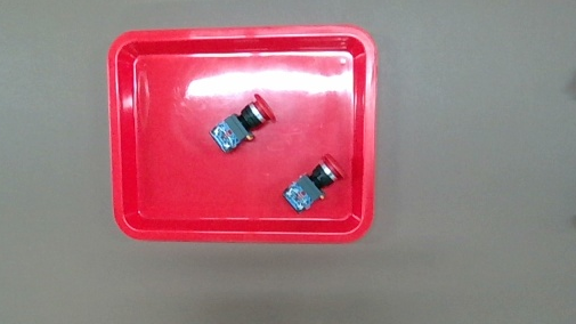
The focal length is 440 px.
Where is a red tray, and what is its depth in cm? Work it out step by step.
Location: (179, 81)
Endpoints: (111, 134), (374, 134)
Size in pixels = 374 − 111 = 263 px
Actual size ≈ 32.9 cm
Distance = focal length × actual size ÷ size in pixels = 440 × 32.9 ÷ 263 = 55.0 cm
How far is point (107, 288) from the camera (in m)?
0.621
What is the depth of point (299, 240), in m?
0.564
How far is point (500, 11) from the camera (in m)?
0.532
